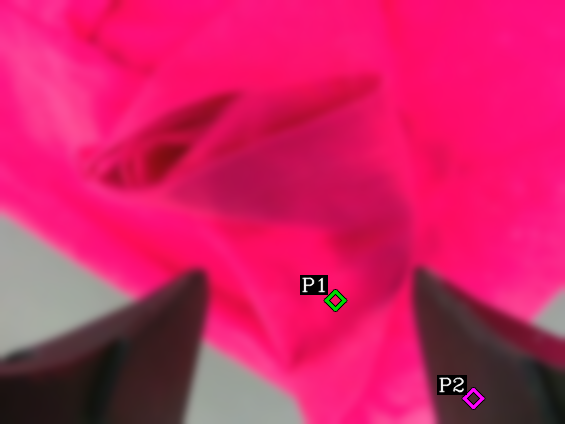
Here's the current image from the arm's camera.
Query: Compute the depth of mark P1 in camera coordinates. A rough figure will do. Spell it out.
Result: Seventeen centimetres.
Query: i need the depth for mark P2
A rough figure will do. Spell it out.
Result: Nine centimetres.
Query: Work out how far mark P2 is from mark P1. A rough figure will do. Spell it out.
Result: Eight centimetres.
